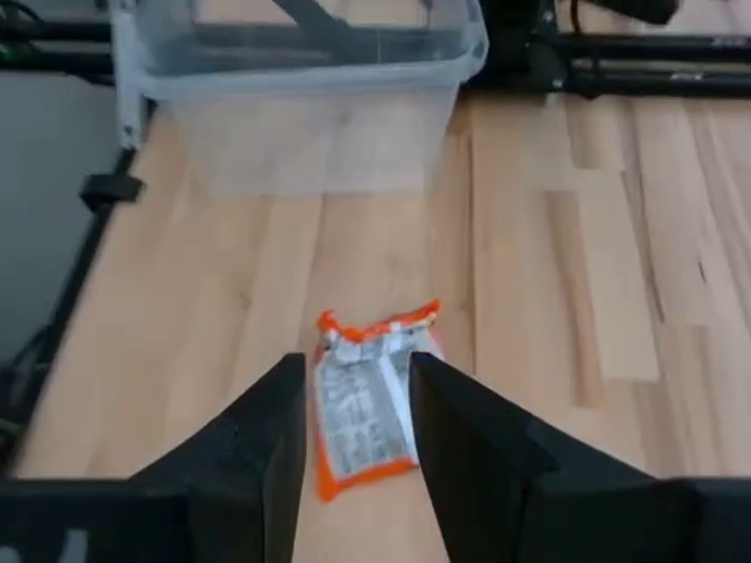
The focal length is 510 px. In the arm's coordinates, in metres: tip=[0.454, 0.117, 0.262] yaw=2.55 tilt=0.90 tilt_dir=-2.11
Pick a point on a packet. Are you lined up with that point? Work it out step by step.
Packet: at (368, 412)
Going straight down, the gripper lands at: (359, 518)
Offset right in the image ≈ 0.009 m
Offset up in the image ≈ 0.064 m
Image right, in the arm's axes = (cos(yaw), sin(yaw)) = (cos(2.55), sin(2.55)) = (-0.830, 0.558)
Image up, in the arm's axes = (-sin(yaw), cos(yaw)) = (-0.558, -0.830)
Move = offset right * image right + offset up * image up = 0.009 * (-0.830, 0.558) + 0.064 * (-0.558, -0.830) = (-0.043, -0.048) m
Goal = tip + move = (0.454, 0.117) + (-0.043, -0.048) = (0.411, 0.069) m
Distance to move = sqrt((-0.043)^2 + (-0.048)^2) = 0.064 m
Lined up (within 0.02 m)? 0.064 >= 0.02, so no
